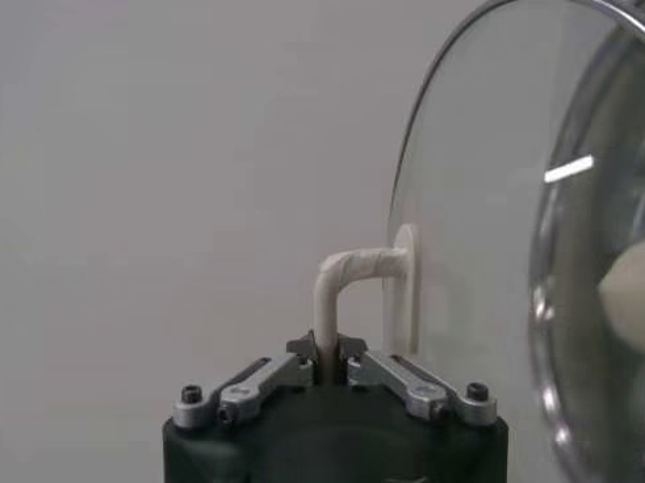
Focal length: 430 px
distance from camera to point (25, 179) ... 560mm
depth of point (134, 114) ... 581mm
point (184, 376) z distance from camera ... 528mm
